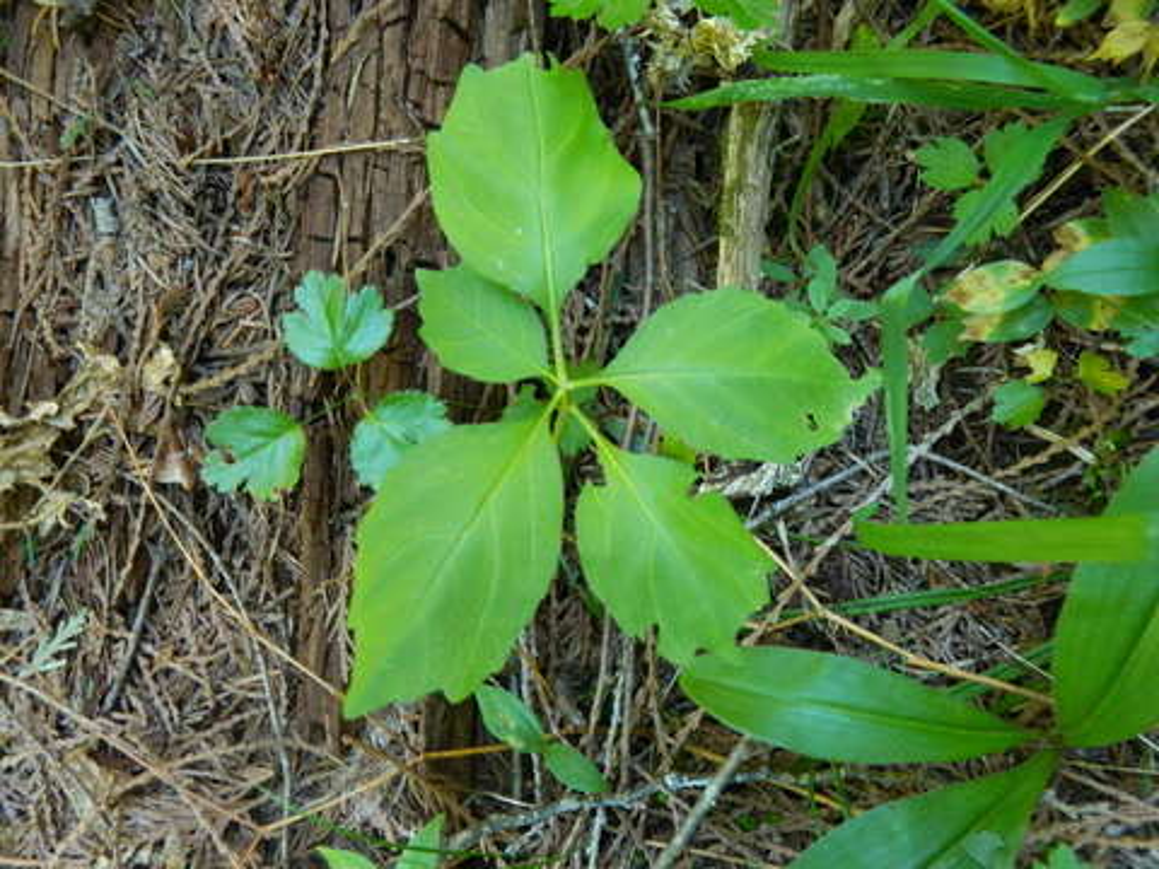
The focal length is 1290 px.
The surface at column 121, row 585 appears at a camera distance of 0.512m.
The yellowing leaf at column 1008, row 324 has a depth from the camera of 0.456m.
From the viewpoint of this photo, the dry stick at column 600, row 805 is 0.467m away.
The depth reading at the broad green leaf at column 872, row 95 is 0.436m.
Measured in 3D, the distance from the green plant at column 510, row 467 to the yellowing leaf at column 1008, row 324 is 0.186m.
